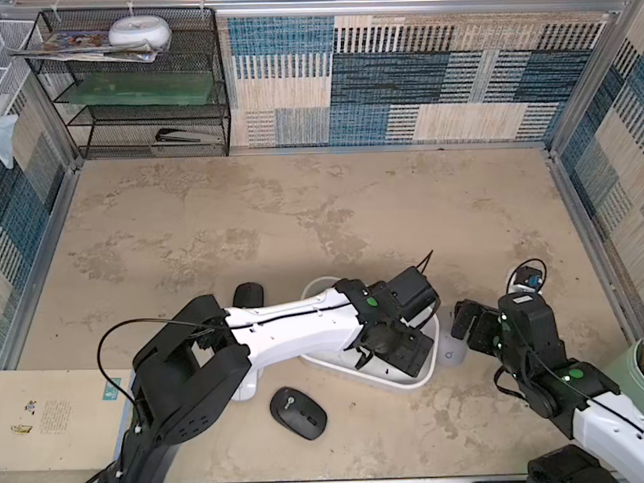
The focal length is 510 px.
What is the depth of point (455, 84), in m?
1.14
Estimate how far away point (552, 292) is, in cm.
98.4
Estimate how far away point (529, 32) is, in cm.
103.5
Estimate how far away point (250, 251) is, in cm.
105.0
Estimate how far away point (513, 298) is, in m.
0.69
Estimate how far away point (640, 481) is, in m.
0.51
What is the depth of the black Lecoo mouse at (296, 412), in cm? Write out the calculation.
Actual size ≈ 10.2 cm
Endpoints: (269, 397), (324, 427)
Size in the image = √((324 − 269)² + (427 − 397)²) = 63 px
Distance from the camera = focal length × actual size / size in the image = 510 × 10.2 / 63 = 82.6 cm
